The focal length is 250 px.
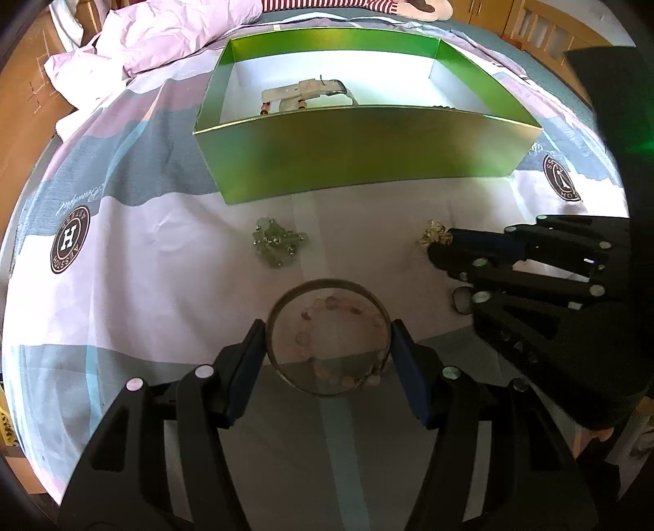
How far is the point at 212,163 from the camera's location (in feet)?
0.435

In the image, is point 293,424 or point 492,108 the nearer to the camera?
point 293,424

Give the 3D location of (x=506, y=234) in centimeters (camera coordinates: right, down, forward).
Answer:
(10.2, -1.4, 11.6)

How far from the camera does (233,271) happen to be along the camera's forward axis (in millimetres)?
153

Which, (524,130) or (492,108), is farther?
(492,108)

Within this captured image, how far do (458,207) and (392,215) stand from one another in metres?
0.060

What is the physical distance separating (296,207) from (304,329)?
0.084 m

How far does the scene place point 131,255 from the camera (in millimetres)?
153

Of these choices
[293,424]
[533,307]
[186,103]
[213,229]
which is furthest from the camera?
[186,103]

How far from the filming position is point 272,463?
0.349ft

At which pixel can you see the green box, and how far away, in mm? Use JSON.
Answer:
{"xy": [355, 150], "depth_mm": 150}

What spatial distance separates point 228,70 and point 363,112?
0.174 meters

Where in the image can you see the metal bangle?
(327, 336)

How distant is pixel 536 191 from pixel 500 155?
0.274 ft

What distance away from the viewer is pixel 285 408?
122 mm

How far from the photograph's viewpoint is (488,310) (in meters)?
0.077

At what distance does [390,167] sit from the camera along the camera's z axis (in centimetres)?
17.1

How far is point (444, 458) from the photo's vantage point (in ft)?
0.135

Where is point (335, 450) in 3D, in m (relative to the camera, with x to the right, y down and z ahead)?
(0.005, 0.107, 0.112)
